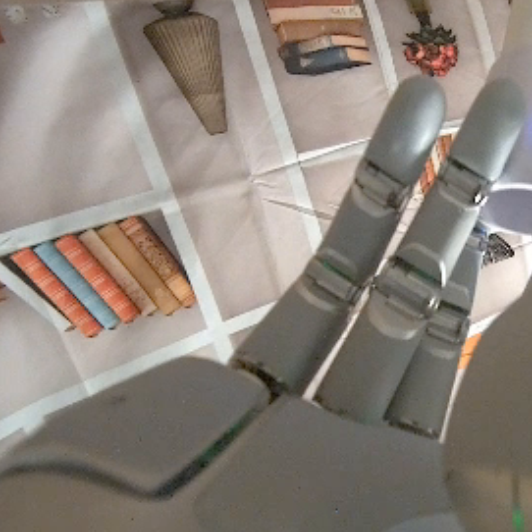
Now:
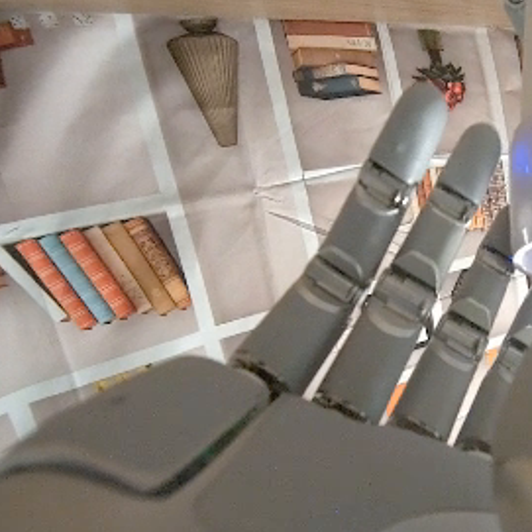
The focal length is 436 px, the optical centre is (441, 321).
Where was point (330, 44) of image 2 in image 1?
[314, 15]
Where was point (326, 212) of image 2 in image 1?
[326, 196]
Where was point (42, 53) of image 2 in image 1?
[13, 51]
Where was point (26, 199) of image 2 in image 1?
[16, 207]
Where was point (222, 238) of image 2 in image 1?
[221, 231]
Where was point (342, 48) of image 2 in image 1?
[327, 18]
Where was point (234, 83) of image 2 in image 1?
[218, 66]
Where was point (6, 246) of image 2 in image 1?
[1, 258]
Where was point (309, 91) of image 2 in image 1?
[296, 67]
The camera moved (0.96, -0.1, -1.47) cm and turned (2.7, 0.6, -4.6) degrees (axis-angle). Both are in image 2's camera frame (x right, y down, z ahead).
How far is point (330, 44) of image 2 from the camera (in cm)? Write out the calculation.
In image 1: (314, 15)
Lens distortion: small, but non-square pixels can throw off triangulation
Depth: about 58.9 cm
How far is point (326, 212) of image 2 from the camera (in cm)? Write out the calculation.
In image 1: (326, 196)
Lens distortion: small, but non-square pixels can throw off triangulation
Depth: about 60.8 cm
